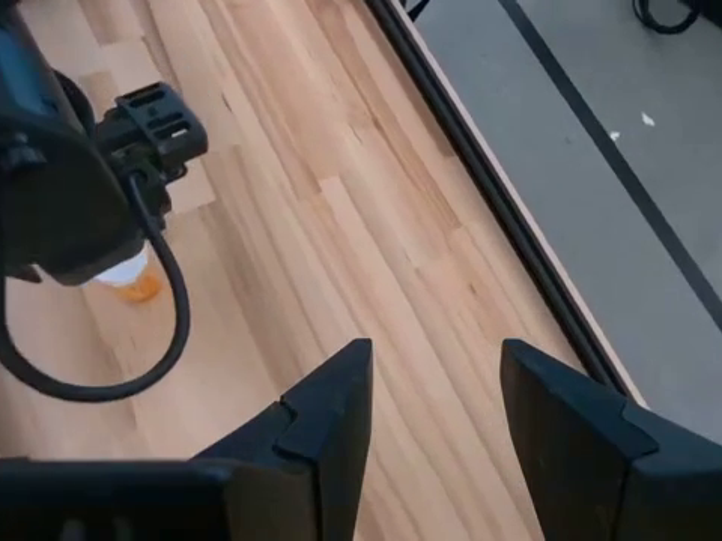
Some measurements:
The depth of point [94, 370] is 41.8 centimetres.
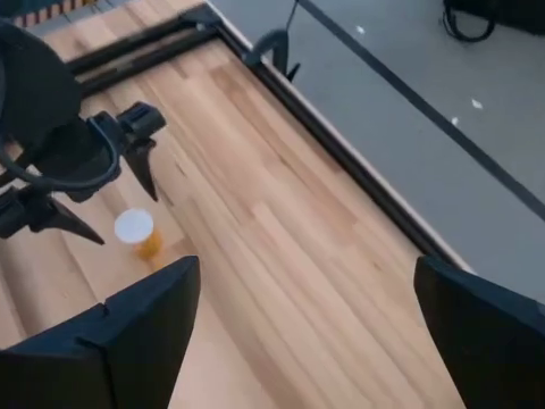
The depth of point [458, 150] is 163.7 centimetres.
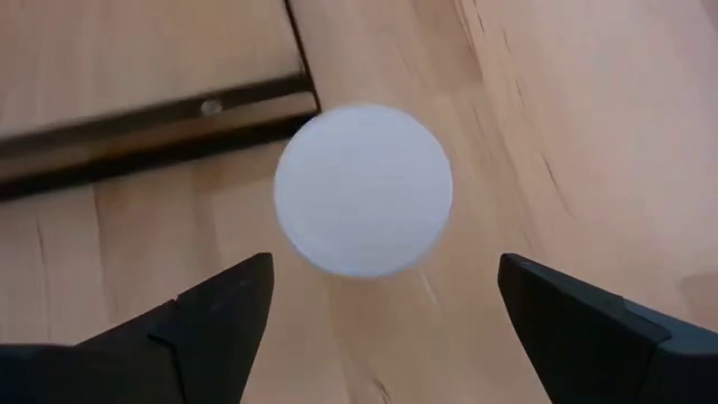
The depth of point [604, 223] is 14.8 centimetres.
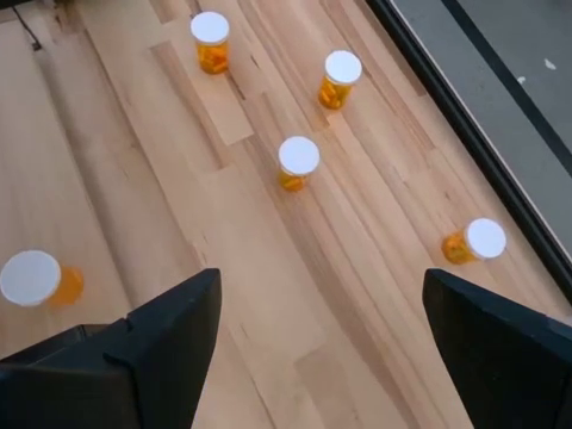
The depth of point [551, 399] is 6.1 centimetres.
